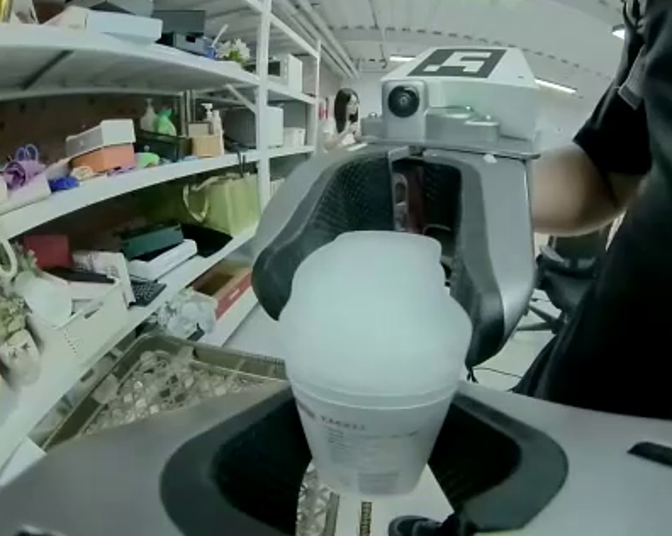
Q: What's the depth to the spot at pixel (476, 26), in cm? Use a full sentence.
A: The distance from the camera to the spot at pixel (476, 26) is 226 centimeters.
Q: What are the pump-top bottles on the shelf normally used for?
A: They are normally used for dispensing liquids such as soap or lotion.
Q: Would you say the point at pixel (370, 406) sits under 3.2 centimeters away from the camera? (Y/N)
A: N
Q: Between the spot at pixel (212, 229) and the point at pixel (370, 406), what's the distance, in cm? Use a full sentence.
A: The distance from the spot at pixel (212, 229) to the point at pixel (370, 406) is 139 centimeters.
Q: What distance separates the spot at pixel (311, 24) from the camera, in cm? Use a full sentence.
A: From the viewpoint of this photo, the spot at pixel (311, 24) is 230 centimeters away.
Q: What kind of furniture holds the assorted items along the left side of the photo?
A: White storage shelves
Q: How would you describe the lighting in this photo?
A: The scene is brightly lit, with some ceiling lights visible in the background.
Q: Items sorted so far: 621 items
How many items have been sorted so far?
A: 621 items
